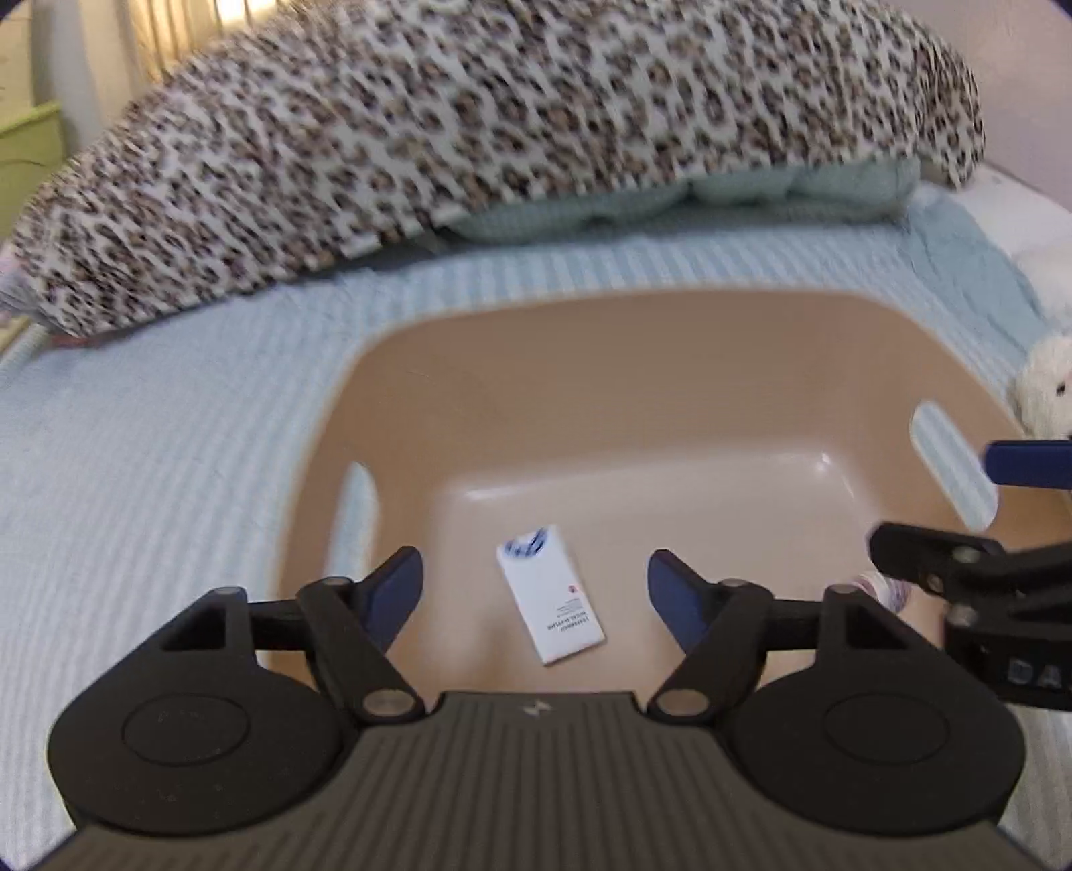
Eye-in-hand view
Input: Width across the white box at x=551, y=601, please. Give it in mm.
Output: 34 mm.
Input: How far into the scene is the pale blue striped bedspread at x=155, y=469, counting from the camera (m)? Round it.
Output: 0.31 m.
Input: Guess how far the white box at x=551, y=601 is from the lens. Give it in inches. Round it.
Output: 9 in.
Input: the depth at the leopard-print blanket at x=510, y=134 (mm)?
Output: 416 mm.
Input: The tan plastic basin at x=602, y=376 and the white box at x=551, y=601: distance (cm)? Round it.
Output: 12 cm.
